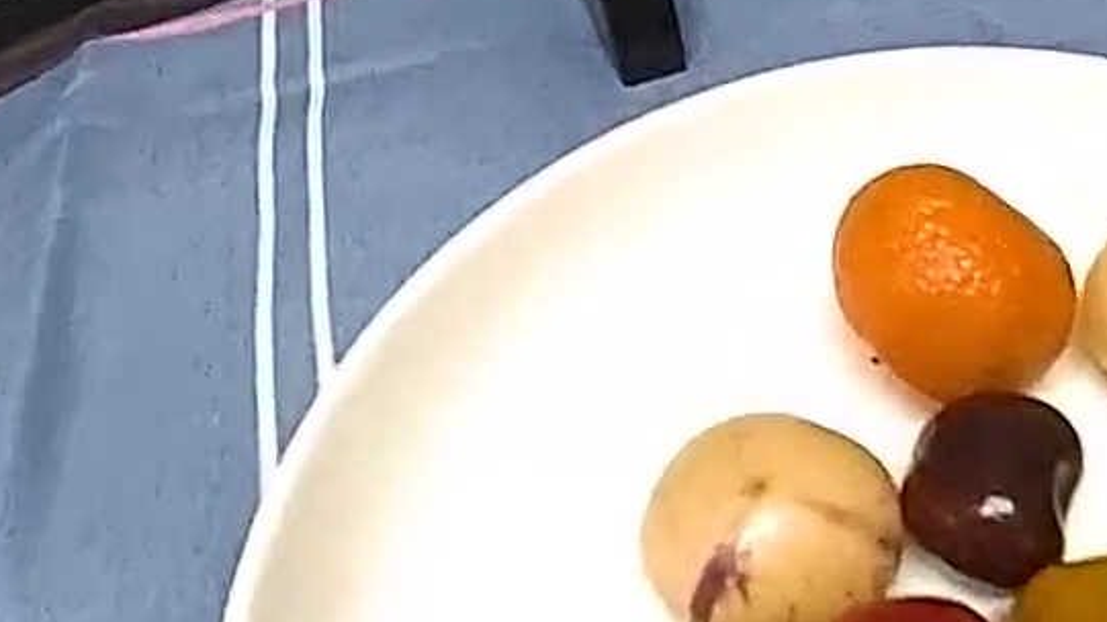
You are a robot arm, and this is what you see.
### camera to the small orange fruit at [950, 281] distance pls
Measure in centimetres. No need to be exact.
Maybe 20 cm.

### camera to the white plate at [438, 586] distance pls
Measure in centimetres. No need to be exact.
Maybe 20 cm.

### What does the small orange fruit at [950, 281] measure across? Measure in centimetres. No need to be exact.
I'd say 4 cm.

